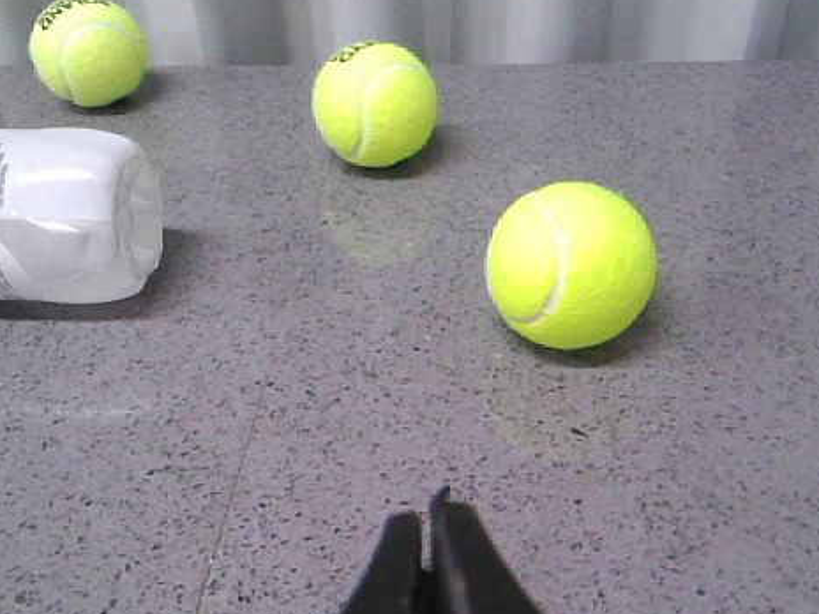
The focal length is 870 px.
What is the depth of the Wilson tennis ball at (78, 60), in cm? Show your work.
True size ≈ 6.6 cm
Opposite edges: (50, 89), (126, 12)
Size in the image = √((126 − 50)² + (89 − 12)²) = 108 px
Depth = focal length × true size / size in the image = 870 × 6.6 / 108 = 53.2 cm
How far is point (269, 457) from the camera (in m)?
0.316
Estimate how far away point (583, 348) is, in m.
0.360
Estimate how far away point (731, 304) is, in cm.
38.3
